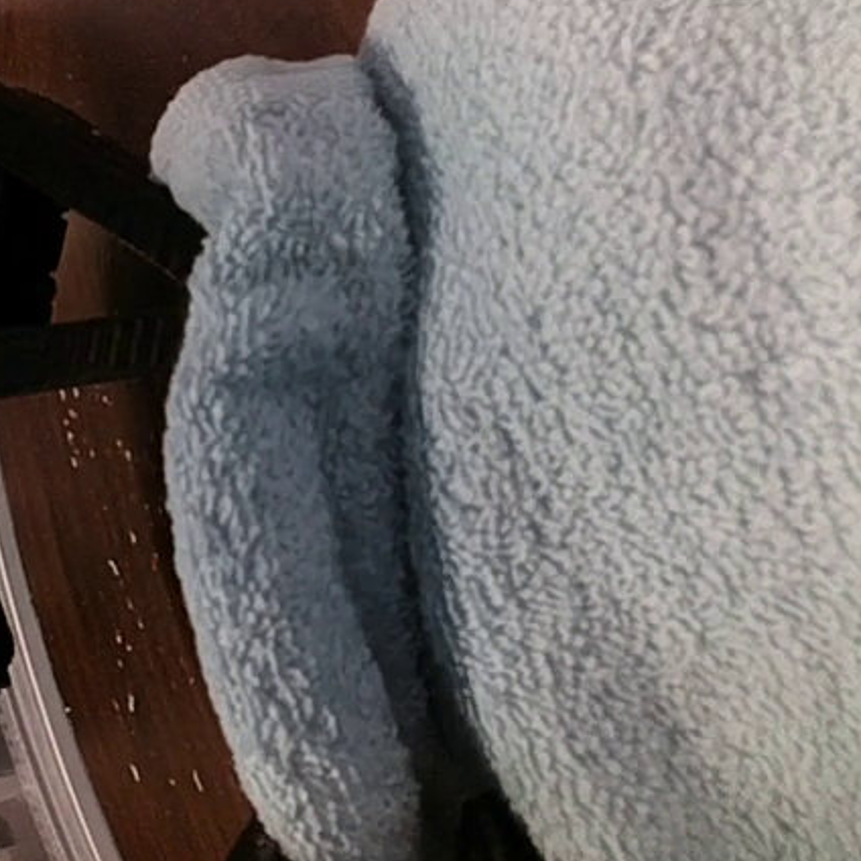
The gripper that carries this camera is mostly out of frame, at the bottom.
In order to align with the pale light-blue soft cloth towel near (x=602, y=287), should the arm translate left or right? right
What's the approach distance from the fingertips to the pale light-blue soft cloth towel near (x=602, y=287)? 0.6 cm
